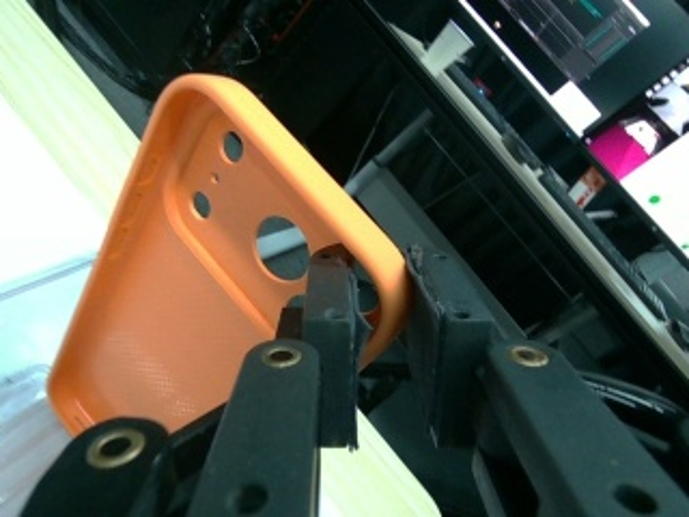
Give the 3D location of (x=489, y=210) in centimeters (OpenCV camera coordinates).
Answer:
(50.9, -17.0, 164.4)

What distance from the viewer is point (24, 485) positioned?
16.3 centimetres

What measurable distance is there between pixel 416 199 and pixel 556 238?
2.911 ft

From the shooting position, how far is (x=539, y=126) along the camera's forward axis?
5.418 feet

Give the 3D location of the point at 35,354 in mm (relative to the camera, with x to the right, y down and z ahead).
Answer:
(-129, 40, 192)

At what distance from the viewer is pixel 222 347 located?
14.4cm

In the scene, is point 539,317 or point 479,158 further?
point 539,317

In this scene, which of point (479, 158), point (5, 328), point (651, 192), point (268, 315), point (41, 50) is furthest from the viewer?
point (651, 192)

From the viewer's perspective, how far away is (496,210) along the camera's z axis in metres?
1.636

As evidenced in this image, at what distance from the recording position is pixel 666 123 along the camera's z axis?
118.1cm

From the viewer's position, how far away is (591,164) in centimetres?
129.9

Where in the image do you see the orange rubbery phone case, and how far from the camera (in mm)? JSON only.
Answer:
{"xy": [209, 268], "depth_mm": 132}

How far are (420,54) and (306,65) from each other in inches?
26.39

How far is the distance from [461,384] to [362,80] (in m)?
1.494

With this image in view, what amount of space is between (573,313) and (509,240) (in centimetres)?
32.7

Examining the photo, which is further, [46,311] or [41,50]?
[41,50]

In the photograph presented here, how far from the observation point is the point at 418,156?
64.96 inches

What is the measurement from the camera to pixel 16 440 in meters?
0.169
